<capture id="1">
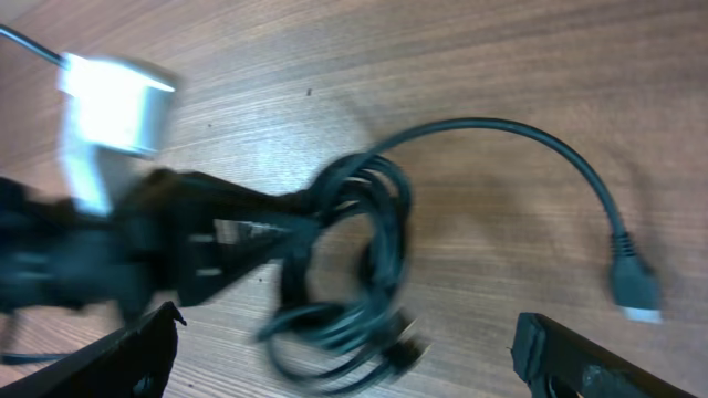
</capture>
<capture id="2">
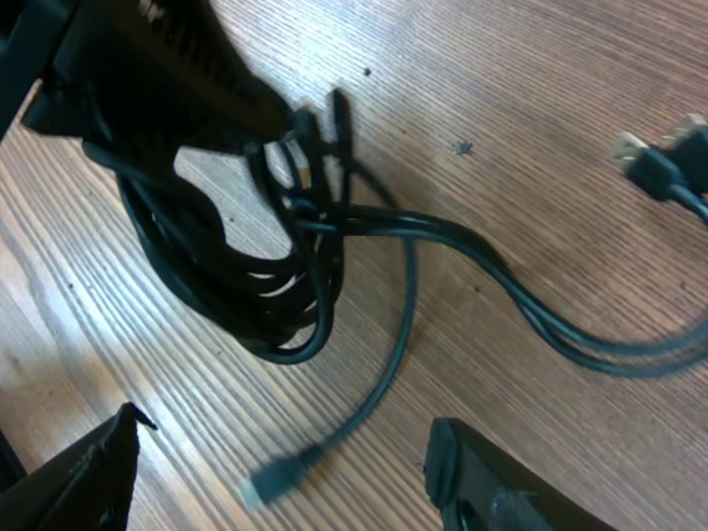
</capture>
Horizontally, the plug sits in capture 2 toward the right.
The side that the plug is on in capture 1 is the right.
